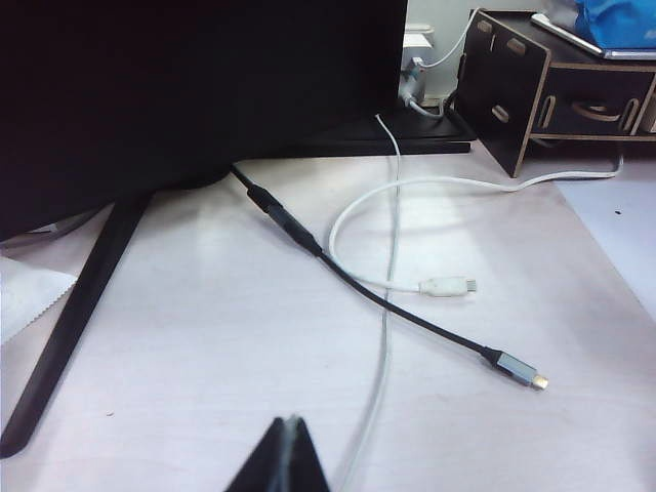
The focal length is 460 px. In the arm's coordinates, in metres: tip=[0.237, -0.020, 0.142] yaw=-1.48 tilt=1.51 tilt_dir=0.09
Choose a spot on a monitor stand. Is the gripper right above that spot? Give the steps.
Monitor stand: at (72, 309)
Going straight down, the gripper lands: below the picture
Gap right in the picture ≈ -0.154 m
Gap up in the picture ≈ 0.164 m
Picture right, in the arm's axes = (cos(yaw), sin(yaw)) = (cos(-1.48), sin(-1.48)) = (0.091, -0.996)
Picture up, in the arm's axes = (-sin(yaw), cos(yaw)) = (0.996, 0.091)
Move = gap right × picture right + gap up × picture up = -0.154 × (0.091, -0.996) + 0.164 × (0.996, 0.091) = (0.149, 0.168) m
Target = tip + move = (0.237, -0.020) + (0.149, 0.168) = (0.386, 0.148) m
Length of the move = √(0.149² + 0.168²) = 0.225 m
Lined up (within 0.02 m)? 0.225 ≥ 0.02, so no
